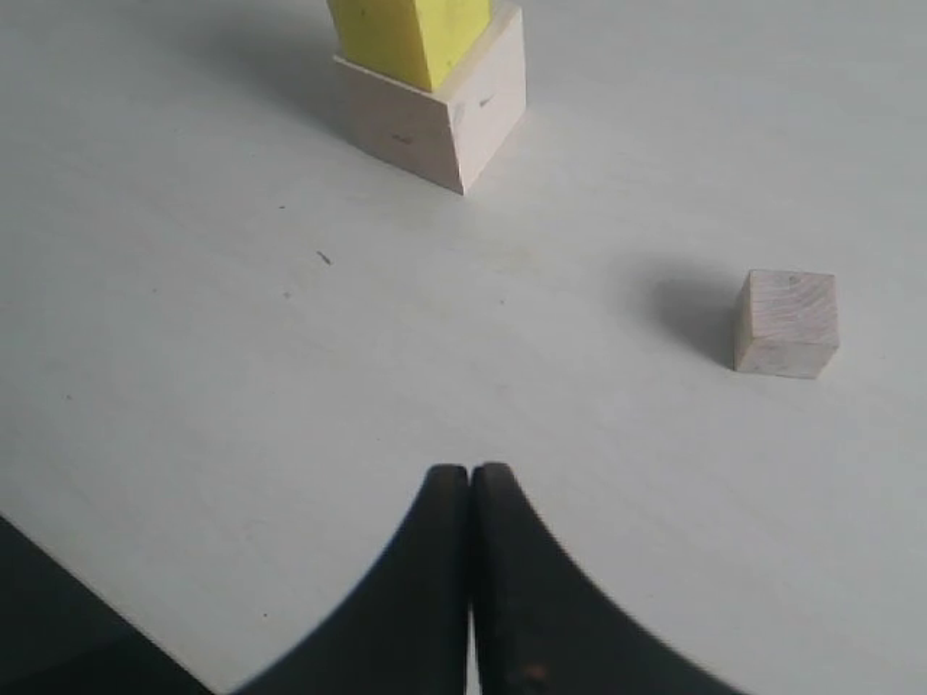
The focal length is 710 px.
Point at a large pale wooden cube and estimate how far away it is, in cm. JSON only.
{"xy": [442, 133], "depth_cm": 40.6}
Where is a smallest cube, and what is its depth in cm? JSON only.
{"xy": [787, 336], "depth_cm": 33.7}
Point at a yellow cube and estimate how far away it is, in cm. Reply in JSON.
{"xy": [410, 42], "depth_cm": 36.1}
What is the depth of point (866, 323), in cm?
37.7
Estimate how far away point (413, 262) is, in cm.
43.3
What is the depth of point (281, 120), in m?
0.502
